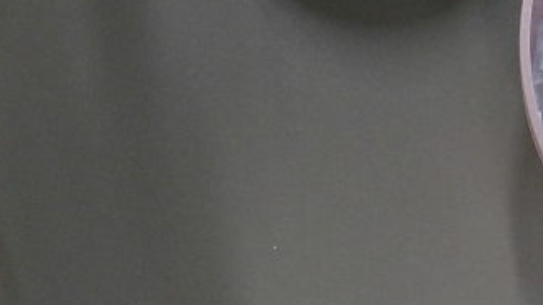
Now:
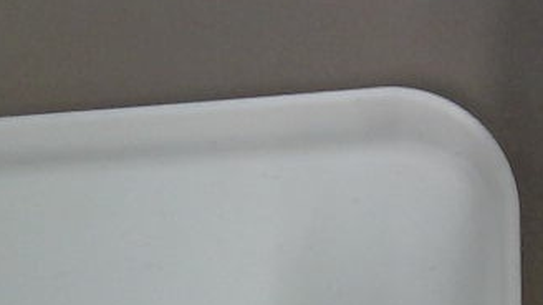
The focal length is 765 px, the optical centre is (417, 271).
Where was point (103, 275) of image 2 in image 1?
out of view
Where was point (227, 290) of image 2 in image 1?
out of view
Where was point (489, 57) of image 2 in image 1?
out of view
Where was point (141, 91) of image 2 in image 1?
out of view
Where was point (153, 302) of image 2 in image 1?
out of view
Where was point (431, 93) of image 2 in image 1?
out of view
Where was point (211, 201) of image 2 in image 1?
out of view
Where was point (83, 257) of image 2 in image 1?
out of view
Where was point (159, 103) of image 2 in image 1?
out of view
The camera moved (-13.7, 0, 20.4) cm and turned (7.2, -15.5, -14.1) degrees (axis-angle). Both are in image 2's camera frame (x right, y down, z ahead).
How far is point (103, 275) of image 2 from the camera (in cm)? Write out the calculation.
In image 1: out of view, so can't triangulate
Depth by eye ≈ 22.1 cm
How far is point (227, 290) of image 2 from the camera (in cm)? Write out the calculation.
In image 1: out of view, so can't triangulate
Depth by eye ≈ 21.3 cm
